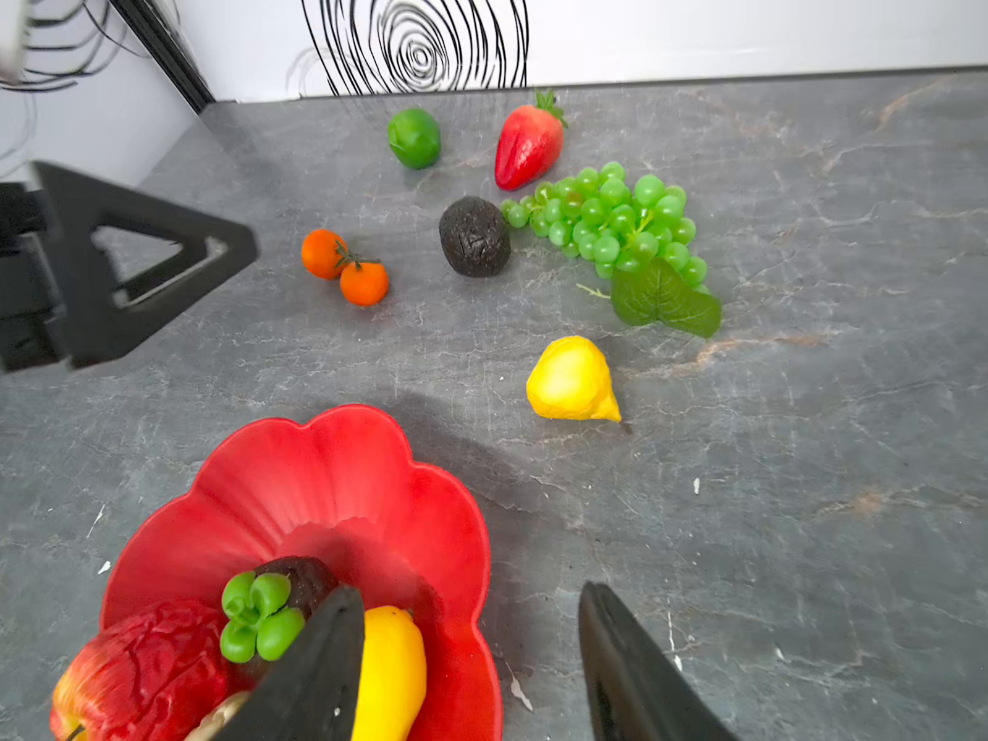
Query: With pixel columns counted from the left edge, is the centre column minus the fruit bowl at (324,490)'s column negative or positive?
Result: positive
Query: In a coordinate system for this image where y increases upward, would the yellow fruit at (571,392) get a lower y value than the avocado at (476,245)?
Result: yes
